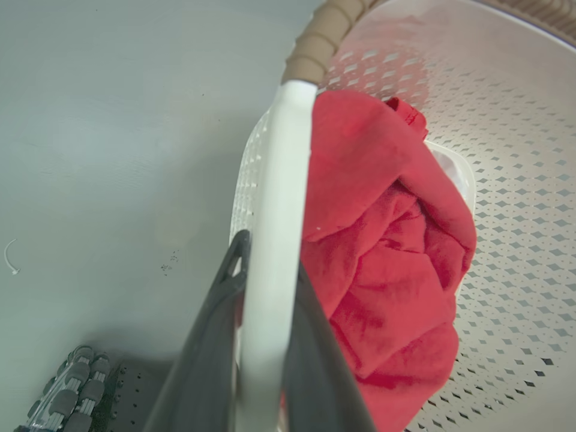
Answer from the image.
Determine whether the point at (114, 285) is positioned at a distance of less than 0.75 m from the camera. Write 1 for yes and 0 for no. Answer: 1
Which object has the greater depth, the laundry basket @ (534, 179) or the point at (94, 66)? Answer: The point at (94, 66).
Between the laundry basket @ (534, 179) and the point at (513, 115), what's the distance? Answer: 0.070 m.
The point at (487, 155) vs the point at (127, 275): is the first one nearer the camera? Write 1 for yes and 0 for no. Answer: 1
